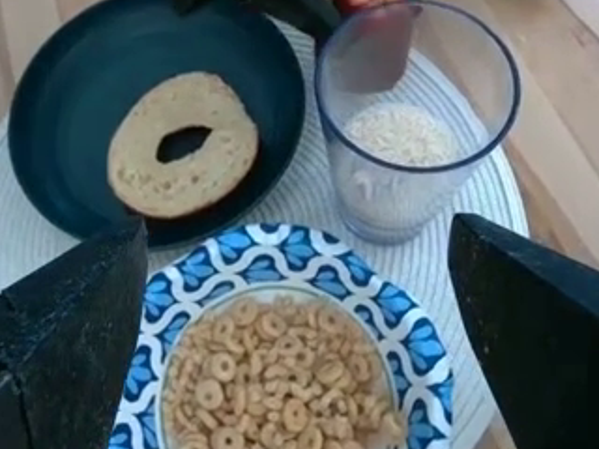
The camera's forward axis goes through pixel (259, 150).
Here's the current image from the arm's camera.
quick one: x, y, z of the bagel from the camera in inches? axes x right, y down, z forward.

-2.2, 0.9, 14.9

